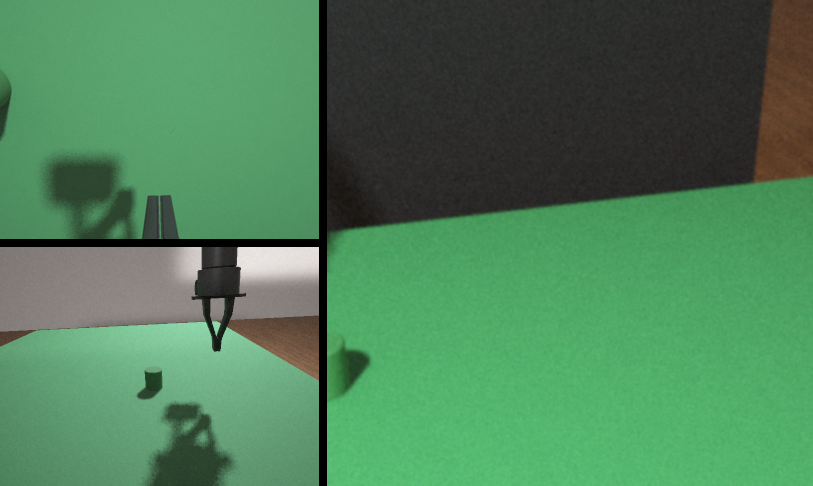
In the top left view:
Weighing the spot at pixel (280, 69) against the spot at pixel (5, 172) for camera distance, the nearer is the spot at pixel (280, 69).
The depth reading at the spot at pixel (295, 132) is 25.3 cm.
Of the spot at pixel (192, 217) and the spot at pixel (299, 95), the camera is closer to the spot at pixel (299, 95).
